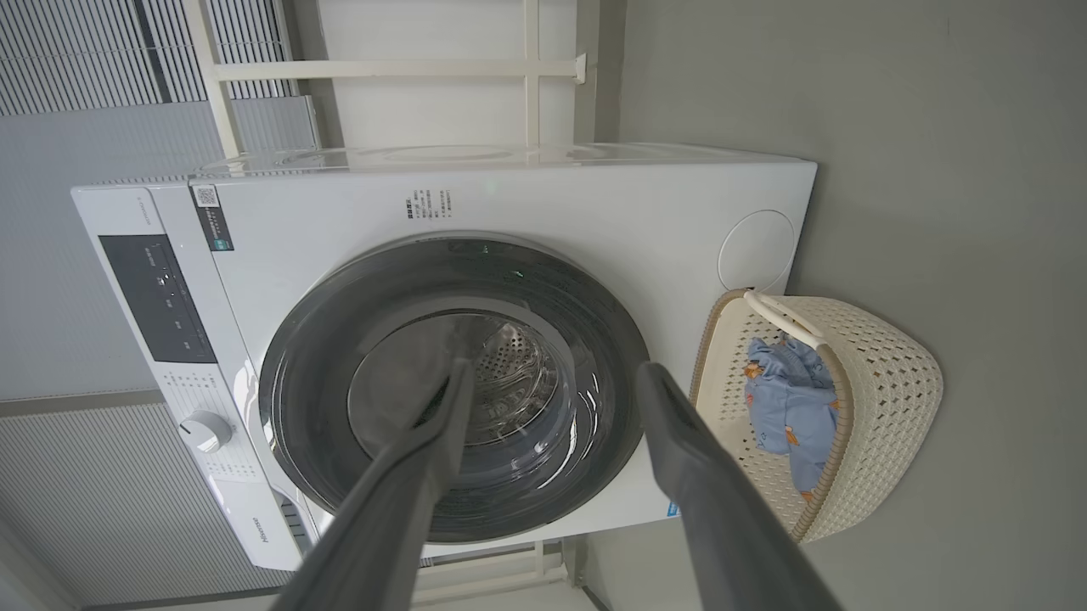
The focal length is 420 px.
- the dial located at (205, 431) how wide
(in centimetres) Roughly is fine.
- 5 cm
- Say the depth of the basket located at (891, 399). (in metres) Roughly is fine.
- 0.34 m
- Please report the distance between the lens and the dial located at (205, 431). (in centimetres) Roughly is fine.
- 48 cm
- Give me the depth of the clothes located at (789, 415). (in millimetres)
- 422 mm
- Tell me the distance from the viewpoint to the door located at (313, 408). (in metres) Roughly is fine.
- 0.47 m
